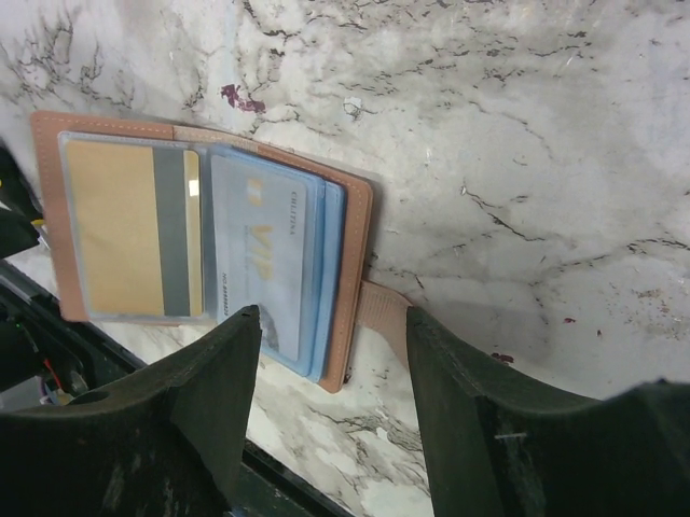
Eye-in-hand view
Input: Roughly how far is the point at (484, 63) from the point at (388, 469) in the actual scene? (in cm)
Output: 18.1
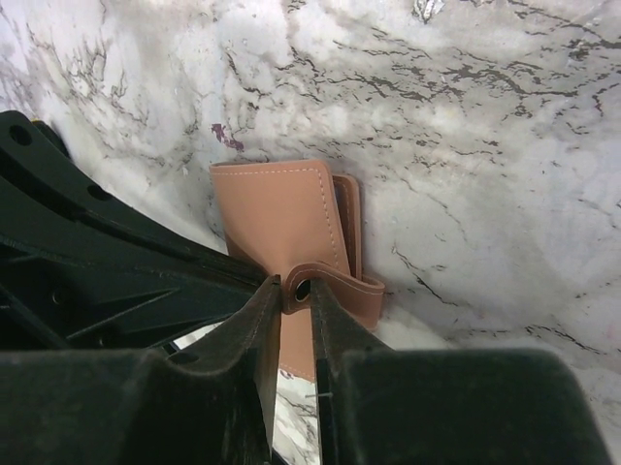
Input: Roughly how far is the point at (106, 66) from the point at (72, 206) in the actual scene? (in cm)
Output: 15.2
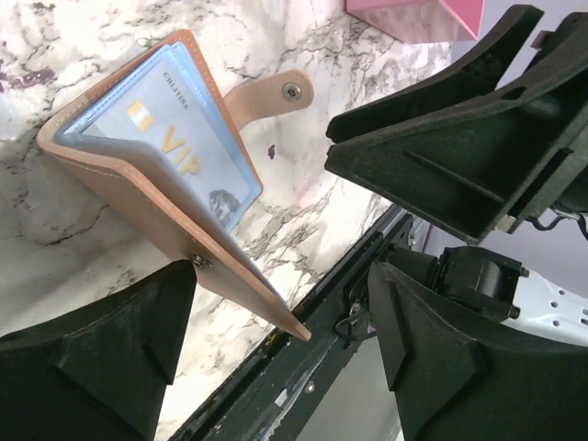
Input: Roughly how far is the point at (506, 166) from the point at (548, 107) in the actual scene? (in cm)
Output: 2.8
